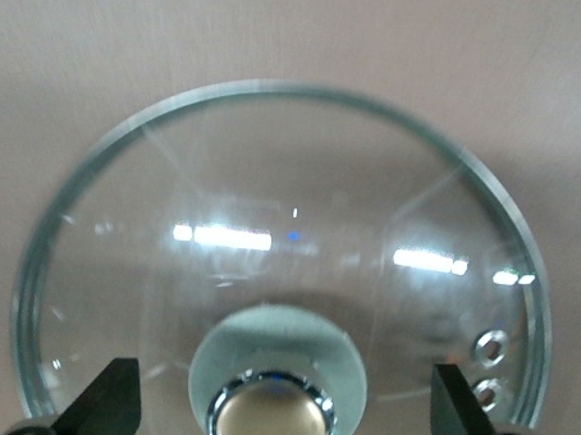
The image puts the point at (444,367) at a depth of 6 in.
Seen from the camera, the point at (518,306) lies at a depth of 9 in.
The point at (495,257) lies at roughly 8 in from the camera.
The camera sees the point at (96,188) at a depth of 9 in.
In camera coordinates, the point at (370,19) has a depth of 8 in.
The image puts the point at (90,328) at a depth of 9 in.
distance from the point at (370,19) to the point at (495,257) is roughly 5 in
